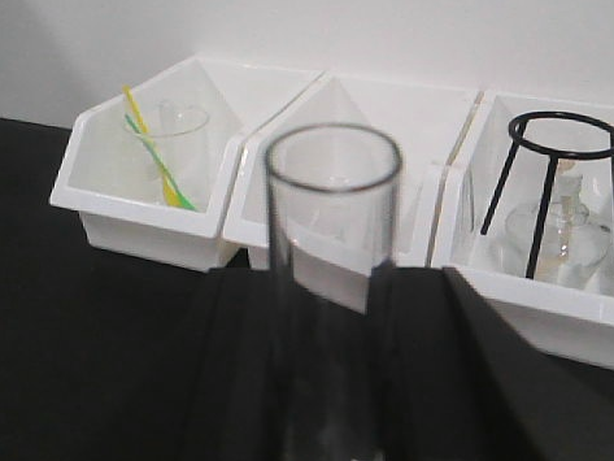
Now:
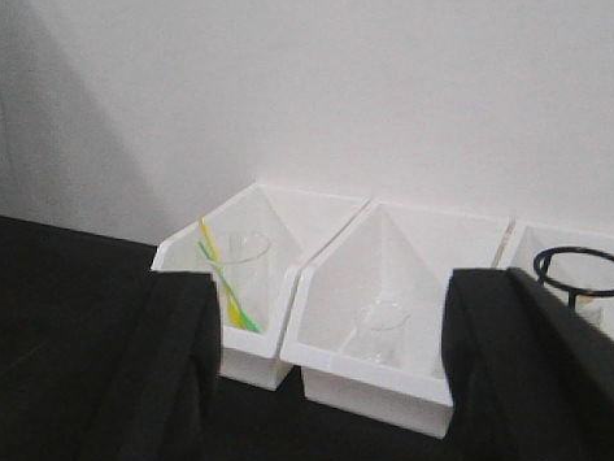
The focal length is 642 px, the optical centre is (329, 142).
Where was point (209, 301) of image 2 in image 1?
on the gripper
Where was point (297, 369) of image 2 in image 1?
[244, 248]
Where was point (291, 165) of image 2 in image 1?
[233, 34]
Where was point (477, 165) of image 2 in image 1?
[444, 28]
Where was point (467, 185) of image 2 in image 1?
[433, 51]
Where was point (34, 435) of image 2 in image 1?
on the gripper
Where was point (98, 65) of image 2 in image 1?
out of view
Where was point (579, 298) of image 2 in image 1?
[560, 162]
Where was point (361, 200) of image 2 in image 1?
[313, 72]
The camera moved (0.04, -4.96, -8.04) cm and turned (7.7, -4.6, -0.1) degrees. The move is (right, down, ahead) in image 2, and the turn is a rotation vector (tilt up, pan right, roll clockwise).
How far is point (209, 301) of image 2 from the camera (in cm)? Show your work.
In image 1: it moves with the camera, so can't triangulate
Estimated depth ≈ 10.6 cm
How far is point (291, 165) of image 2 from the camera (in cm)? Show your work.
In image 1: (233, 34)
Lens distortion: small
Corrected for the turn = (233, 34) rotated by (-7.7, 4.6, 0.1) degrees = (286, 122)
Parallax in y = 122 − 165 = -43 px
Pixels from centre = 122 − 142 = -20 px
Depth = (focal length × move down − pixels from centre × move ahead) ÷ parallax = (642 × (-4.96) − (-20) × (-8.04)) ÷ (-43) = (-3184.32 − 160.8) ÷ (-43) = -3345.12 ÷ (-43) = 77.8 cm
